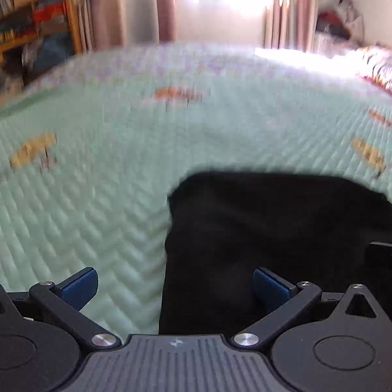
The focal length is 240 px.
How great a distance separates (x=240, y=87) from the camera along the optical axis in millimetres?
564

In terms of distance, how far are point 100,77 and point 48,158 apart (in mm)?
474

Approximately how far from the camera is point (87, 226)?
0.745ft

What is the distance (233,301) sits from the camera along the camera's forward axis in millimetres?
137

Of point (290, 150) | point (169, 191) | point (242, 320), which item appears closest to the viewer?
point (242, 320)

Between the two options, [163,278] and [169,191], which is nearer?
[163,278]

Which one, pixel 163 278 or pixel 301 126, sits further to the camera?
pixel 301 126

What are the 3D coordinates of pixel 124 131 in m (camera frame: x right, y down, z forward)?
(-0.112, -0.103, 0.369)

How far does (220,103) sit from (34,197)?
38.1 cm

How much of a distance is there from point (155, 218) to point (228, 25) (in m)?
2.229

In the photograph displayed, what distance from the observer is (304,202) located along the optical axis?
187 mm

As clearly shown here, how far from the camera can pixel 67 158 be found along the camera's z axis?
1.031ft

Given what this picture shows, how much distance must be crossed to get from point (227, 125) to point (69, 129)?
0.906 ft

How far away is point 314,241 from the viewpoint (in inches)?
6.70

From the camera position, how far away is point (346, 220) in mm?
181

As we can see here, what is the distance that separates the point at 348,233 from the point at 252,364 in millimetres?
170

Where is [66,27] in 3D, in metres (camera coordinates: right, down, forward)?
(-0.948, -1.328, 1.344)

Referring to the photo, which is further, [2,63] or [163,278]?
[2,63]

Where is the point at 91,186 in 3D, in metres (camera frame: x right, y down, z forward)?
(-0.123, -0.012, 0.270)

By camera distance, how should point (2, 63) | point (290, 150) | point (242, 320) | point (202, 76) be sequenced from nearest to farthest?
point (242, 320) < point (290, 150) < point (202, 76) < point (2, 63)

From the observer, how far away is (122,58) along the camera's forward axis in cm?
86.9

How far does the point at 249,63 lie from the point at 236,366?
0.953 m

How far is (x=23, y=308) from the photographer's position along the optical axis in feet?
0.236
